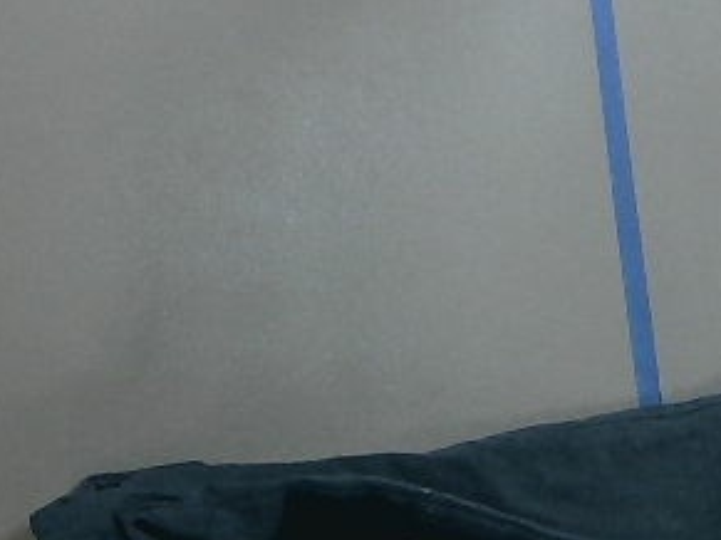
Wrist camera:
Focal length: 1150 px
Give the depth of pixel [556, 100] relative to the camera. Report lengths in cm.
40.9 cm

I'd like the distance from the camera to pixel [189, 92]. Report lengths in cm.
34.1 cm

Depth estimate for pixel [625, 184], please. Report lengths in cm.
41.3 cm

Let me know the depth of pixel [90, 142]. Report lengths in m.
0.322 m

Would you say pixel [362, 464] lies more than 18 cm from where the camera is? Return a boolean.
true

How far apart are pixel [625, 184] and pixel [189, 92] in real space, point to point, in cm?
16.1 cm

